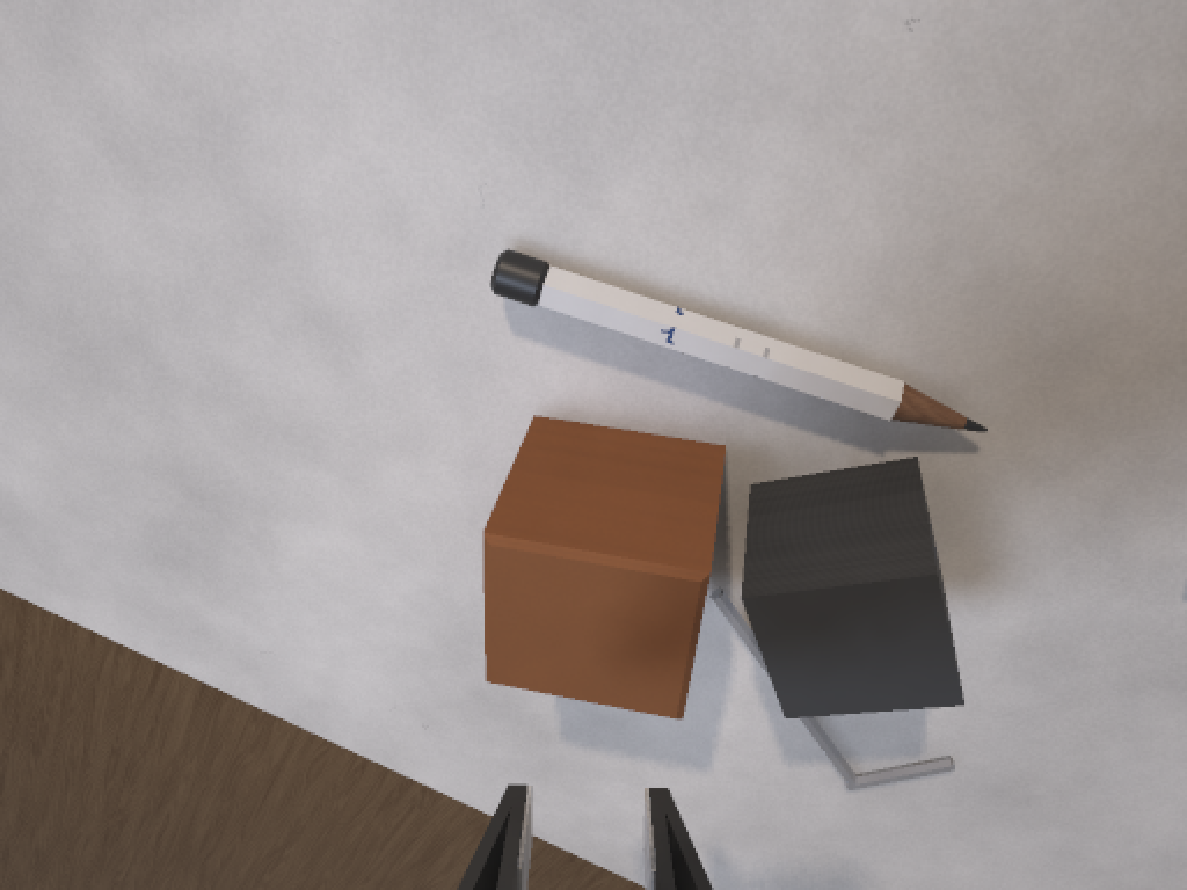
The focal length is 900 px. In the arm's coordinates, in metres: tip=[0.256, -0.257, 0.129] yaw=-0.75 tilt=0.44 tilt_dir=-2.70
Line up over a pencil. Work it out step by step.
Pencil: pixel (717, 341)
Spot straight below the gripper: (623, 651)
Error right in the image ≈ 0.010 m
Error up in the image ≈ 0.048 m
Image right, in the arm's axes = (cos(yaw), sin(yaw)) = (cos(-0.75), sin(-0.75)) = (0.732, -0.682)
Image up, in the arm's axes = (-sin(yaw), cos(yaw)) = (0.682, 0.732)
Move = error right × image right + error up × image up = 0.010 × (0.732, -0.682) + 0.048 × (0.682, 0.732) = (0.040, 0.028) m
Target = tip + move = (0.256, -0.257) + (0.040, 0.028) = (0.296, -0.229) m
Distance to move = √(0.040² + 0.028²) = 0.049 m
Already lined up (within 0.02 m)? 0.049 ≥ 0.02, so no
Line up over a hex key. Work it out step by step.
Hex key: pixel (819, 731)
Spot straight below the gripper: (623, 651)
Error right in the image ≈ 0.045 m
Error up in the image ≈ -0.060 m
Image right, in the arm's axes = (cos(yaw), sin(yaw)) = (cos(-0.75), sin(-0.75)) = (0.732, -0.682)
Image up, in the arm's axes = (-sin(yaw), cos(yaw)) = (0.682, 0.732)
Move = error right × image right + error up × image up = 0.045 × (0.732, -0.682) + (-0.060) × (0.682, 0.732) = (-0.008, -0.075) m
Target = tip + move = (0.256, -0.257) + (-0.008, -0.075) = (0.248, -0.332) m
Distance to move = √((-0.008)² + (-0.075)²) = 0.075 m
Already lined up (within 0.02 m)? 0.075 ≥ 0.02, so no
